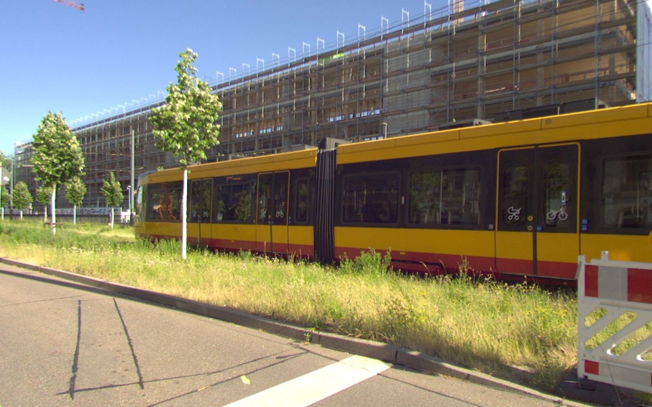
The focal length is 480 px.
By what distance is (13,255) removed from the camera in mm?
13332

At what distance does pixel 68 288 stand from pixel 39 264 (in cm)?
396

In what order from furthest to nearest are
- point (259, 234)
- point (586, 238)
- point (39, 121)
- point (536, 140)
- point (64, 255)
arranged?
point (39, 121) > point (259, 234) > point (64, 255) > point (536, 140) > point (586, 238)

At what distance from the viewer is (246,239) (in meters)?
15.1

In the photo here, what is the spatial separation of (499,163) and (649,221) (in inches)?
105

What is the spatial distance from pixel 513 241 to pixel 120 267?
324 inches

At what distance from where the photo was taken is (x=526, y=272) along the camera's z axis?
8.89 meters

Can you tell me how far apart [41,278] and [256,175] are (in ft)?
21.8

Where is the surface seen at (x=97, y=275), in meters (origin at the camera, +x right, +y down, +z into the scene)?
(-4.58, 1.41, 9.50)

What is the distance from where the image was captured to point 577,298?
8.08 meters

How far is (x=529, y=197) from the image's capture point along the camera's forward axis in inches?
349

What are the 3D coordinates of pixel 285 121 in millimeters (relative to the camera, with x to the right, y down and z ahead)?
(-5394, -10525, 63031)

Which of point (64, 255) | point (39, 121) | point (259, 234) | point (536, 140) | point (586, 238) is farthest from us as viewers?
point (39, 121)

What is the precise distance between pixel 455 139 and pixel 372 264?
3101mm

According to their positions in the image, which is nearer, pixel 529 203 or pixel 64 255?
pixel 529 203

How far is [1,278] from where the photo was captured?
10.00 m

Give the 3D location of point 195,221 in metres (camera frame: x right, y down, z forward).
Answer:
(-4.72, 0.64, 17.21)

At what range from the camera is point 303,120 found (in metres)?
65.6

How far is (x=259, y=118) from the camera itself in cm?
6923

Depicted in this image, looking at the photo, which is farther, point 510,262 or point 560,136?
point 510,262

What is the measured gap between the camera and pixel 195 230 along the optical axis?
17223 millimetres

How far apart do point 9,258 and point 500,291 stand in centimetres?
1269
